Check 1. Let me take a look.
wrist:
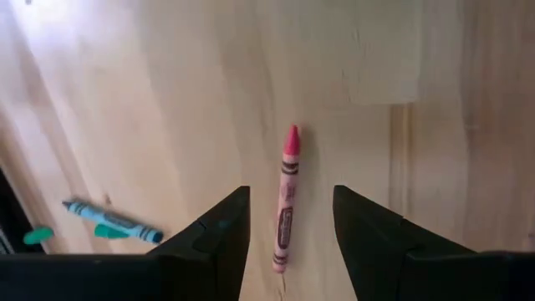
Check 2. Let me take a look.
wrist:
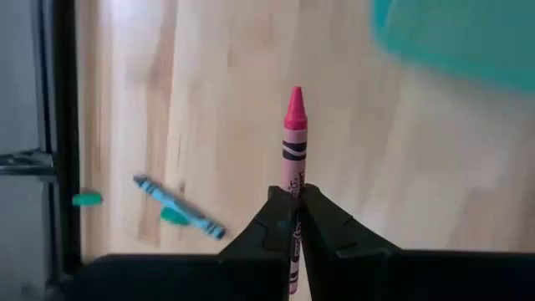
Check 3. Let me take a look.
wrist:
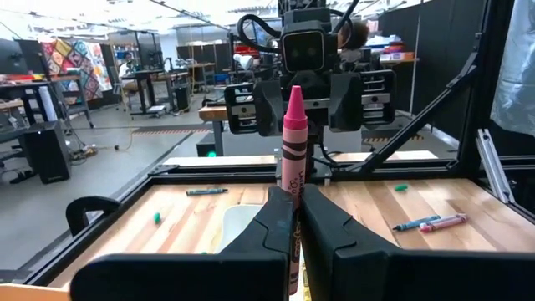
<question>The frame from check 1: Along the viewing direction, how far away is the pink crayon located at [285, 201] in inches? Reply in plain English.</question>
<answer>Estimated at 6 inches.</answer>
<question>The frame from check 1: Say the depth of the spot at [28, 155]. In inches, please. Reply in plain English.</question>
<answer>Around 8 inches.</answer>
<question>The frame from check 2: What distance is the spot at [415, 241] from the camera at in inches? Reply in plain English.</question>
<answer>Estimated at 7 inches.</answer>
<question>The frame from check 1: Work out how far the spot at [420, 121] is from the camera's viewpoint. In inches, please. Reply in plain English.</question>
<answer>5 inches from the camera.</answer>
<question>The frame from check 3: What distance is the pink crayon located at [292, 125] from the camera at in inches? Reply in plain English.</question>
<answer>Close to 4 inches.</answer>
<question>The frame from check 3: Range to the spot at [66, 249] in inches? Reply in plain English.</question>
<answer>17 inches or so.</answer>
